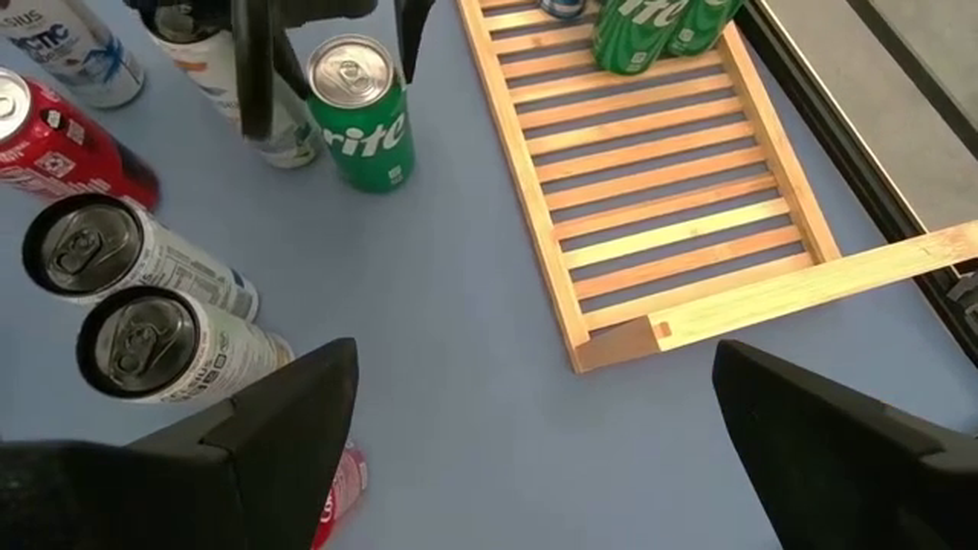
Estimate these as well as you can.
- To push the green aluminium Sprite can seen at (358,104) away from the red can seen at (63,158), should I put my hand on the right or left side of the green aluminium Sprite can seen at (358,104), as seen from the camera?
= left
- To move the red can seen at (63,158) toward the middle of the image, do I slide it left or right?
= right
